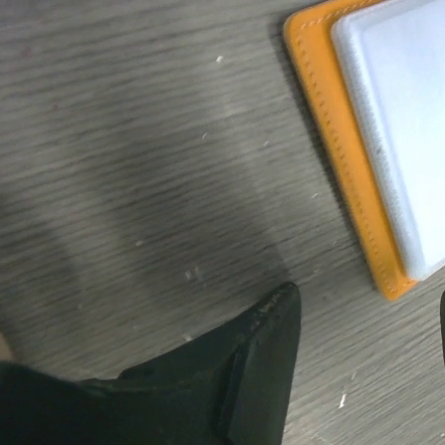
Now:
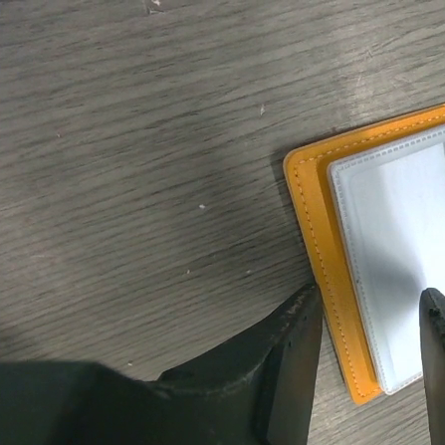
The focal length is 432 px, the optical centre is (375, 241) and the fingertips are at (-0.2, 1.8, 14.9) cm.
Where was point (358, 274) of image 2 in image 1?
[380, 142]
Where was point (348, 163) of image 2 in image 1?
[361, 13]
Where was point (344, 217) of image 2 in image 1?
[359, 77]
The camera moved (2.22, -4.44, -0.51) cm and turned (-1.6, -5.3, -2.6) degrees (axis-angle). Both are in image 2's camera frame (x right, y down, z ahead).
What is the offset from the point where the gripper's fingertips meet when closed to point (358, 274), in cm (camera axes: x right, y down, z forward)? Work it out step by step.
Match in image 1: (380, 142)
Lens distortion: small
With the camera's turn undone = (380, 142) rotated by (1.6, 5.3, 2.6) degrees = (425, 130)
Parallax in y = 130 − 274 = -144 px
Pixels from centre = 130 − 241 = -111 px
Depth = (focal length × move down − pixels from centre × move ahead) / parallax = (432 × (-4.44) − (-111) × (-0.51)) / (-144) = (-1918.08 − 56.61) / (-144) = -1974.69 / (-144) = 13.7 cm
Right of the camera = (x − centre x) × depth / focal length = (358 − 375) × 13.7 / 432 = -0.5 cm
Down from the camera = (y − centre y) × depth / focal length = (274 − 241) × 13.7 / 432 = 1.0 cm
Offset = (right, down, depth) − fingertips = (-0.5, 1.0, 13.7) − (-0.2, 1.8, 14.9) = (-0.3, -0.8, -1.2) cm
Between the fingers? maybe
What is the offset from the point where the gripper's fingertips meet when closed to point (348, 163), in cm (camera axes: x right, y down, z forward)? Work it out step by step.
Match in image 1: (361, 13)
Lens distortion: small
With the camera's turn undone = (361, 13) rotated by (1.6, 5.3, 2.6) degrees = (412, -3)
Parallax in y = -3 − 163 = -166 px
Pixels from centre = -3 − 241 = -244 px
Depth = (focal length × move down − pixels from centre × move ahead) / parallax = (432 × (-4.44) − (-244) × (-0.51)) / (-166) = (-1918.08 − 124.44) / (-166) = -2042.52 / (-166) = 12.3 cm
Right of the camera = (x − centre x) × depth / focal length = (348 − 375) × 12.3 / 432 = -0.8 cm
Down from the camera = (y − centre y) × depth / focal length = (163 − 241) × 12.3 / 432 = -2.2 cm
Offset = (right, down, depth) − fingertips = (-0.8, -2.2, 12.3) − (-0.2, 1.8, 14.9) = (-0.6, -4.0, -2.6) cm
Between the fingers? no
